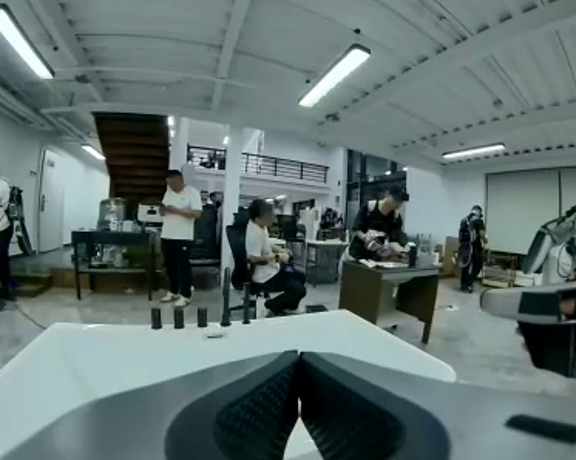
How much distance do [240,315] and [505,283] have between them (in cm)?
527.9

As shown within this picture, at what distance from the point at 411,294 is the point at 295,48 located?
2.846 meters

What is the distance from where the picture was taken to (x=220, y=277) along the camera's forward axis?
3.596 meters

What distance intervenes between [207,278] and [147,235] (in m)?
1.118

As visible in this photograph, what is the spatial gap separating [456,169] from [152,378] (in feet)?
21.791

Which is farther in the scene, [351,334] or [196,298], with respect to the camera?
[196,298]

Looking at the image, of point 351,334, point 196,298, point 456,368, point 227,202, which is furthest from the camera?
point 227,202

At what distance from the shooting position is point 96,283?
2.837 meters

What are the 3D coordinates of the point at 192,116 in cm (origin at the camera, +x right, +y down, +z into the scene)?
(-149.6, -177.8, 331.6)

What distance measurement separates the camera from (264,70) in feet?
8.475

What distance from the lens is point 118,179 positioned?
434.3 centimetres

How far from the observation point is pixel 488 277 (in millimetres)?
4141

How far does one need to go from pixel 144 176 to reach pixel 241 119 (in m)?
2.565

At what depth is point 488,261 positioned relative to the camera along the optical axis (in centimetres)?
454.4

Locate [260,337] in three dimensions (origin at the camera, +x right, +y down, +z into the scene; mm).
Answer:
(-125, 477, 974)

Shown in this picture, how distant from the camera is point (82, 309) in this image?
84.69 inches

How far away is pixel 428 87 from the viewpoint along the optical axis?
2468mm

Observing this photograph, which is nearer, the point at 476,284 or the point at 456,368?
the point at 456,368

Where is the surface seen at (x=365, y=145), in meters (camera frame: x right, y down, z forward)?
(1.579, -1.745, 4.515)

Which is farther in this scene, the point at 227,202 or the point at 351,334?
the point at 227,202

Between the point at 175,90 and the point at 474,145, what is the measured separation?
5450 mm

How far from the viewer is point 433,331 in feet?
7.225

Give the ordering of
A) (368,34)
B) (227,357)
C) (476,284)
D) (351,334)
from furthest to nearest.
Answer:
(476,284) → (368,34) → (351,334) → (227,357)
